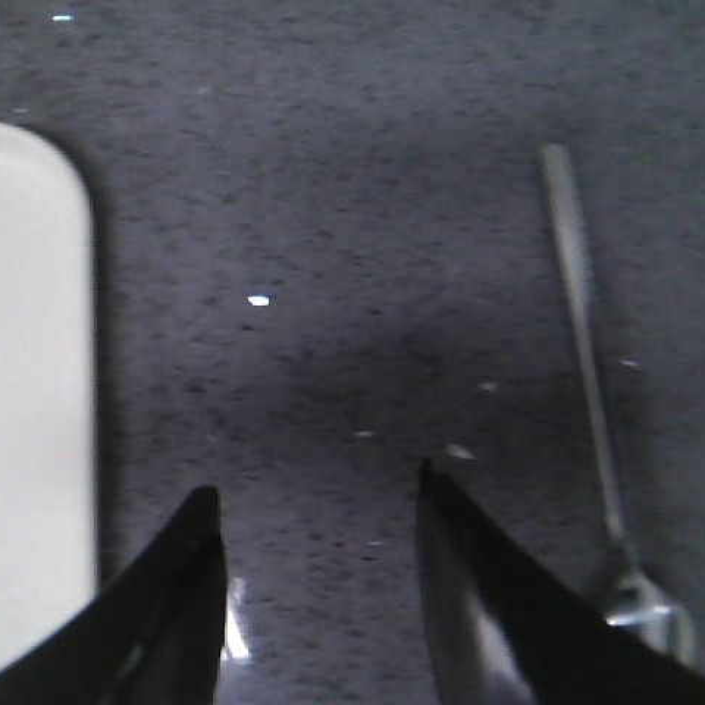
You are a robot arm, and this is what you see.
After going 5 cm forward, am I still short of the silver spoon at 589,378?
yes
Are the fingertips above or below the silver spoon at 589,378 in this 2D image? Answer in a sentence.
In the 2D image, the fingertips are below the silver spoon at 589,378.
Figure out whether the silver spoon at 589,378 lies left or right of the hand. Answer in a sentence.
The answer is right.
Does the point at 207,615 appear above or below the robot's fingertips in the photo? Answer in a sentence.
The point at 207,615 appears below the robot's fingertips in the photo.
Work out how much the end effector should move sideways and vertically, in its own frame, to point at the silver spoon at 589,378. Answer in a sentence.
It's 8.5 cm to the right and 2.2 cm down.
